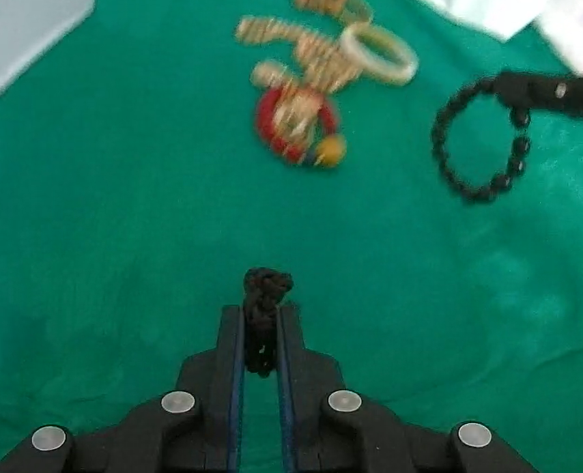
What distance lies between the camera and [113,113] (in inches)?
8.69

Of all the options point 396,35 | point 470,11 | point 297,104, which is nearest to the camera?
point 297,104

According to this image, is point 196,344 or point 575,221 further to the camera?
point 575,221

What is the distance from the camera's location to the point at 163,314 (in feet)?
0.560

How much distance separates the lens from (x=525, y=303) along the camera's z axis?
25.7 centimetres

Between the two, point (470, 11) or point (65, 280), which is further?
point (470, 11)

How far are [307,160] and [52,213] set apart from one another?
0.149 meters

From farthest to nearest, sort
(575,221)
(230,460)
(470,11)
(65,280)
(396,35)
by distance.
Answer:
1. (470,11)
2. (396,35)
3. (575,221)
4. (65,280)
5. (230,460)

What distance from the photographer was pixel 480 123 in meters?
0.371

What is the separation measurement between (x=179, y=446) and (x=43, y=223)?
5.78 inches

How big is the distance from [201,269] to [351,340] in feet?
0.259

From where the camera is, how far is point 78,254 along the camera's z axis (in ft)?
0.557

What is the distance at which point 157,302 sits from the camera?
173 mm

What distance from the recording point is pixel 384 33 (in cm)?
38.7

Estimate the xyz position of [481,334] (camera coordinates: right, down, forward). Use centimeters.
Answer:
(11.3, 5.9, 22.8)

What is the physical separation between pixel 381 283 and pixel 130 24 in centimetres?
25.8

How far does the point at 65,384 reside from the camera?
0.138 metres

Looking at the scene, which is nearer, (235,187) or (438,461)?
(438,461)

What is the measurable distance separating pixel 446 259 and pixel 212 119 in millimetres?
169

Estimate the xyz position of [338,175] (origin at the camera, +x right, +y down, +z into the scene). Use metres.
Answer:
(0.029, -0.038, 0.258)

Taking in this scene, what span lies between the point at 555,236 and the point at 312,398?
0.331 m

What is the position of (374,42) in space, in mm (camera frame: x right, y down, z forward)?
(86, -191, 382)

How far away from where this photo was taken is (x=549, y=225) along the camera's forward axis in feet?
1.061
